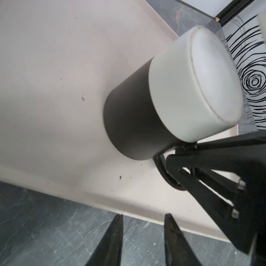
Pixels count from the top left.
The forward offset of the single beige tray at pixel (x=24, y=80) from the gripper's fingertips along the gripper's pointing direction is 0.068 m.
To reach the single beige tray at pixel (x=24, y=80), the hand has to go left.
